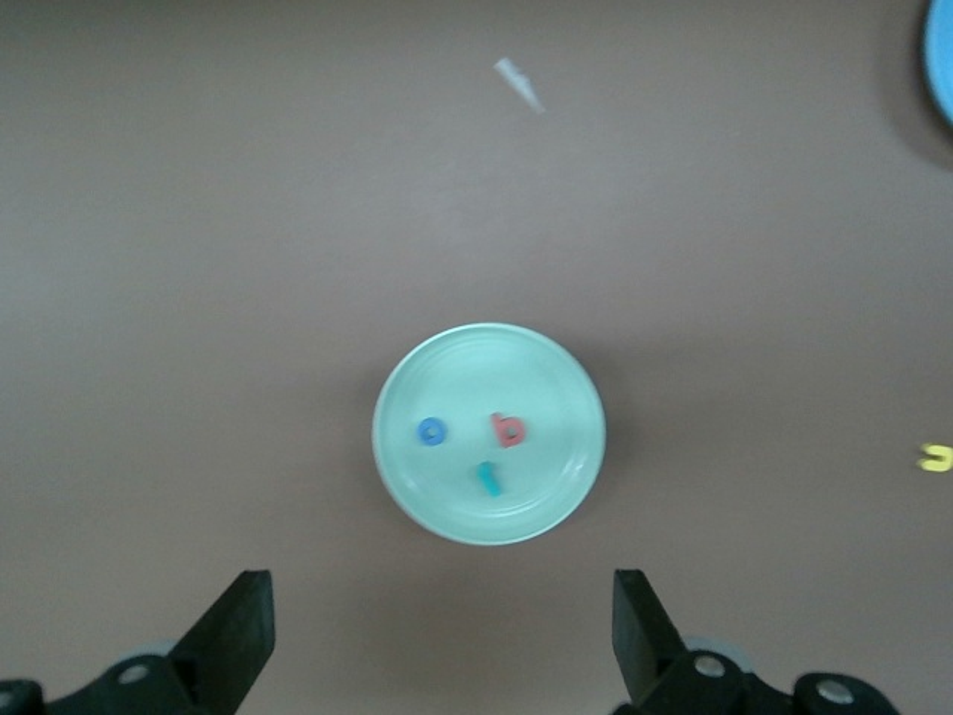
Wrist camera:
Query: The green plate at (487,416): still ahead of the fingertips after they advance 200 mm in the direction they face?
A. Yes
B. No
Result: A
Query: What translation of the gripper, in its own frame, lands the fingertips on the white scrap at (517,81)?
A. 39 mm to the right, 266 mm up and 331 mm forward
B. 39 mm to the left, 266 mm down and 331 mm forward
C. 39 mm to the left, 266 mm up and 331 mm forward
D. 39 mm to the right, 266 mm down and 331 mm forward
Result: A
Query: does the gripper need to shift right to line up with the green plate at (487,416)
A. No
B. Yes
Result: B
